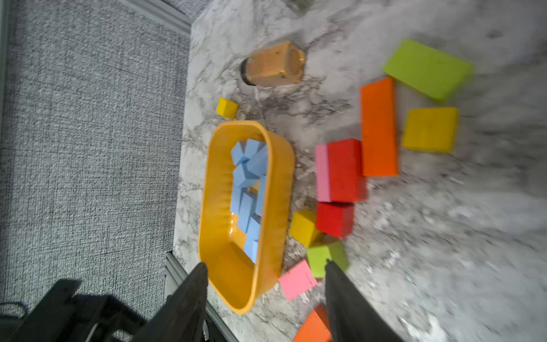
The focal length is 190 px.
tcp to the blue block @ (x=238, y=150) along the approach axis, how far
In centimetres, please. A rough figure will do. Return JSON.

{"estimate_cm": 25}

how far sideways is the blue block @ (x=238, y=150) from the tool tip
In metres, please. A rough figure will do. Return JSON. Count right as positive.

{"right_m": -0.05}

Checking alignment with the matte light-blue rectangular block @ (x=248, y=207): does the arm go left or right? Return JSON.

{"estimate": "left"}

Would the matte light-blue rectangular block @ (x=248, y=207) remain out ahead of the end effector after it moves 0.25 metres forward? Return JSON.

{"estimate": false}

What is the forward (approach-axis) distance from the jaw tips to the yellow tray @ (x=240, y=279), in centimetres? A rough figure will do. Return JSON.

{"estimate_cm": 14}

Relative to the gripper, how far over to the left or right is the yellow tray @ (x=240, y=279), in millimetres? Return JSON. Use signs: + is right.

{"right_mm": -45}

